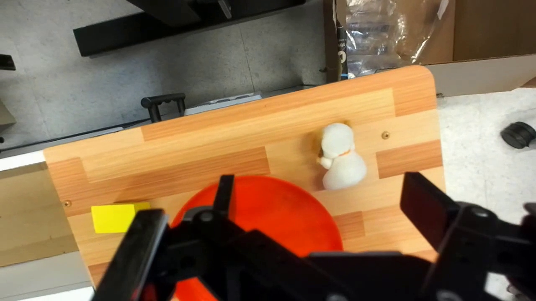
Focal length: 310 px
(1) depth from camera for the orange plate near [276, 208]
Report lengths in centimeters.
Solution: Its depth is about 32.4 cm.
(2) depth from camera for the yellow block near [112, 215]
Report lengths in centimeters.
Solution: Its depth is about 29.1 cm.
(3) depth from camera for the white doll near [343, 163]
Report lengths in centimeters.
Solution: Its depth is about 28.3 cm.
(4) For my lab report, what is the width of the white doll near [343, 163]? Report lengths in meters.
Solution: Around 0.033 m across.
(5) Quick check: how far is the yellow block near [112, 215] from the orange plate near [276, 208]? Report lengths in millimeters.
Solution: They're about 160 mm apart.
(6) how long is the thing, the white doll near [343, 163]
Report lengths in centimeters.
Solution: Maybe 6.1 cm.
